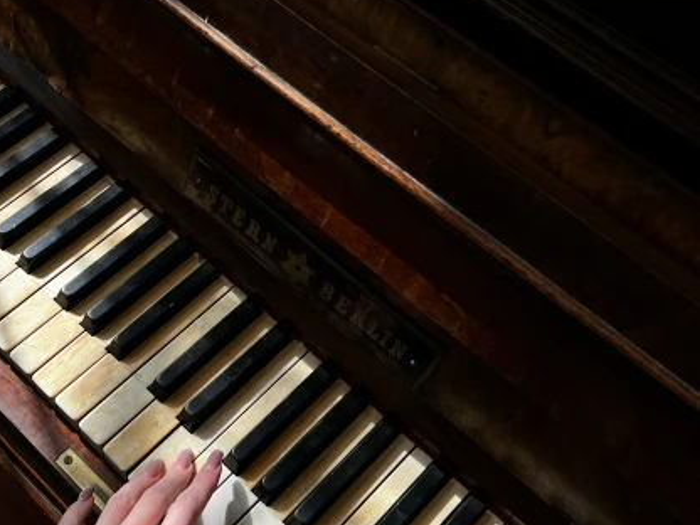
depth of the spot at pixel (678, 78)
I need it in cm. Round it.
56 cm
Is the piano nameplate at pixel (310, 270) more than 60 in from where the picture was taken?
No
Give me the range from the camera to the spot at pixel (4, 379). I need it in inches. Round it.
27 in
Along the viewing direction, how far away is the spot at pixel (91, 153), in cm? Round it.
75 cm
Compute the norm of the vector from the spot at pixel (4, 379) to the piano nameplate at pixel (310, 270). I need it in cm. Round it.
18 cm
